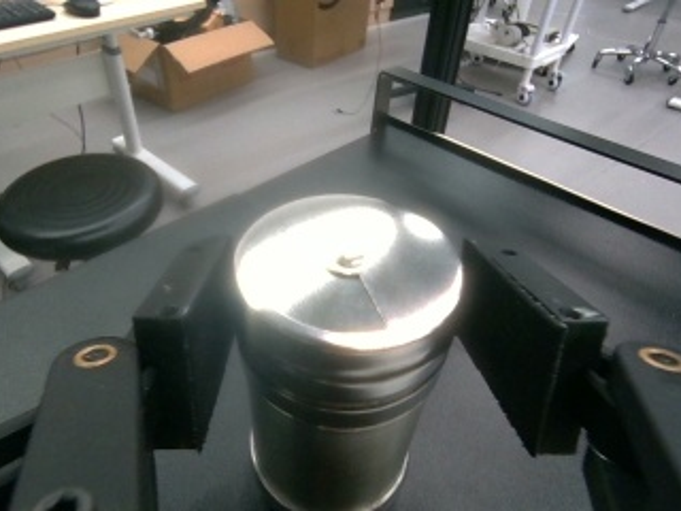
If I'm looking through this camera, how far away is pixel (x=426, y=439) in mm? Approx. 140 millimeters.
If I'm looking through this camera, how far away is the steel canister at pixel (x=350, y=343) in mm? Approx. 67 millimeters.
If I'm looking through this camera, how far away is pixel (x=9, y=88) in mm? Approx. 1265 millimeters.
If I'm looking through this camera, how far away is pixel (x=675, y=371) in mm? Approx. 65 millimeters.
